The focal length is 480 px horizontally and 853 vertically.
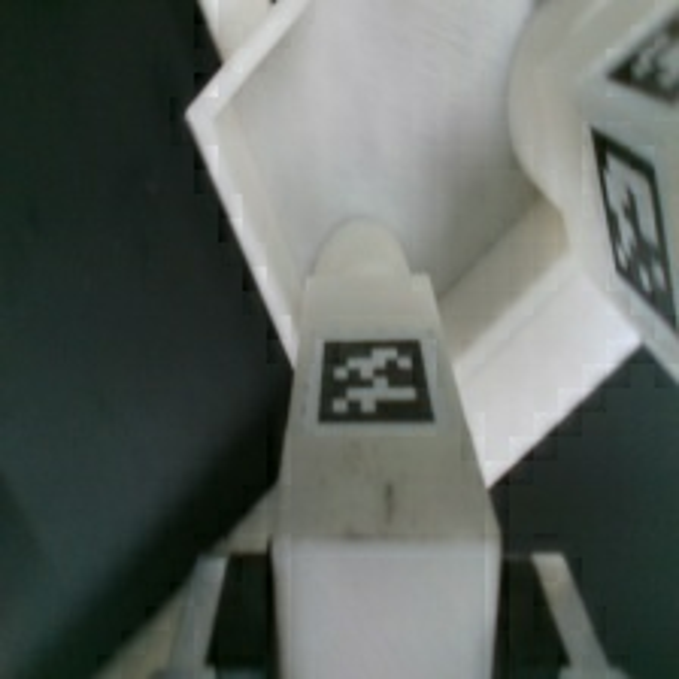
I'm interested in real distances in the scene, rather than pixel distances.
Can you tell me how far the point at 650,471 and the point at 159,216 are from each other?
0.561ft

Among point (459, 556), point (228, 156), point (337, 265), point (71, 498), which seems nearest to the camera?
point (459, 556)

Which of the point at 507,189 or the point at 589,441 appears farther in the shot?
the point at 589,441

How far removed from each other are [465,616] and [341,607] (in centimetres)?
1.7

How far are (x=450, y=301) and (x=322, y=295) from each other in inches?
2.21

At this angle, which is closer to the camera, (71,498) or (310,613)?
(310,613)

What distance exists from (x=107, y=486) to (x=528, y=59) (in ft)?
0.481

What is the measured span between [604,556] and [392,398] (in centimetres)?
13.6

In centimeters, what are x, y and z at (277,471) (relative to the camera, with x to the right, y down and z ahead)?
(-2.2, 2.6, 16.1)

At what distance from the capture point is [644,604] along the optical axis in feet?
0.599

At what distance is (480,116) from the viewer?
0.137 m

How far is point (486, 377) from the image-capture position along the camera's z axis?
4.99 inches

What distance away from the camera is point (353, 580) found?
0.063 metres

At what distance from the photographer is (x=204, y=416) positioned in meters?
0.155

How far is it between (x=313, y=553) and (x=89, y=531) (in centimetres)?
13.2

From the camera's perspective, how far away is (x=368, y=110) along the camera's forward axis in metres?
0.135

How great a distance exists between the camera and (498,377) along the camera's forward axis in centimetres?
12.7

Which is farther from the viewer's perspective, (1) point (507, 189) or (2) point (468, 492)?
(1) point (507, 189)

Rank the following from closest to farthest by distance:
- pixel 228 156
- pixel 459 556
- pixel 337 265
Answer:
pixel 459 556 < pixel 228 156 < pixel 337 265

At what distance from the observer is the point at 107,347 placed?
5.85 inches

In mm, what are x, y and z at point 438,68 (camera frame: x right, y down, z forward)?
(26, -42, 134)

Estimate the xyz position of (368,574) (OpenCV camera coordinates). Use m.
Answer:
(0.003, 0.018, 0.062)

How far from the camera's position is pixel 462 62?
13.4cm
